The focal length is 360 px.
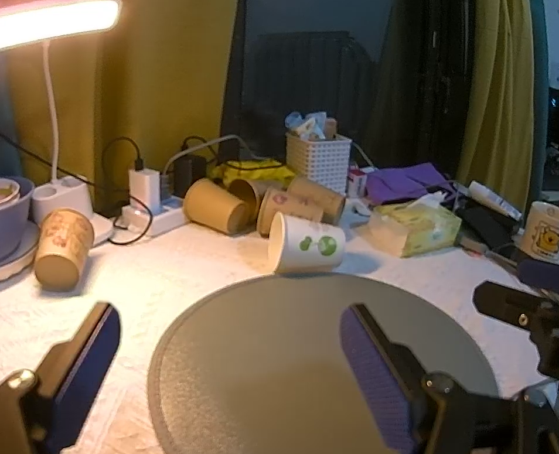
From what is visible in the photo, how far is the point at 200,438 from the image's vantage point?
0.211 metres

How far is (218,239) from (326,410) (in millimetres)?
308

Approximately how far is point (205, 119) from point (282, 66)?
0.897 feet

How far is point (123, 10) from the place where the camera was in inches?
15.90

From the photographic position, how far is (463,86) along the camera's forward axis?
104.6cm

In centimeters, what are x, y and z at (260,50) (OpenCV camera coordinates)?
(-3.0, -35.7, 66.5)

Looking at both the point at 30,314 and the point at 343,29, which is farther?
the point at 343,29

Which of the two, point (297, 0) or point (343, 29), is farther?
point (343, 29)

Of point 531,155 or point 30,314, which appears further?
point 531,155

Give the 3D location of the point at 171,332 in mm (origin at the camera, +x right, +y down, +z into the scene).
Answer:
(-97, 98, 309)

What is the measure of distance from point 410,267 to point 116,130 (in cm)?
46.5

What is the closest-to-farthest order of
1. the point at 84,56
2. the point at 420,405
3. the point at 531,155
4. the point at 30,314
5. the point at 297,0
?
the point at 420,405 → the point at 30,314 → the point at 84,56 → the point at 297,0 → the point at 531,155

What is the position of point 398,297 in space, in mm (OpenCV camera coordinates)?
(139, 81, 395)

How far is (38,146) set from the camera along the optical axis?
398 mm

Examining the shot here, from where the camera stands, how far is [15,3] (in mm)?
281

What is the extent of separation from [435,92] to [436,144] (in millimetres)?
180

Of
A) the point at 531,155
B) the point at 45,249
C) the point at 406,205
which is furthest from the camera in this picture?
the point at 531,155

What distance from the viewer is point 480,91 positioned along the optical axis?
99.8cm

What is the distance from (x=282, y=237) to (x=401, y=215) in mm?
200

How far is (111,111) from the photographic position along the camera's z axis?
46.9cm

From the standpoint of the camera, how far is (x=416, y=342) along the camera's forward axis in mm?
325

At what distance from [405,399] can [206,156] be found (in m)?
0.578

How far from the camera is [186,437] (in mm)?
210
